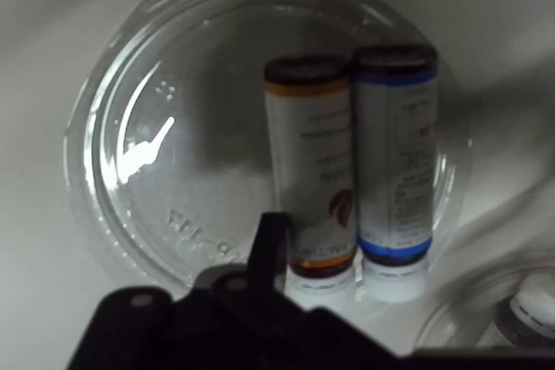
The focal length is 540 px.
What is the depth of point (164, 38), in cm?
15.5
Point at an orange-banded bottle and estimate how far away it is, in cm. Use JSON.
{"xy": [308, 88], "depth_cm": 13.7}
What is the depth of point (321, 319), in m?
0.096
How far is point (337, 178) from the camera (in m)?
0.150
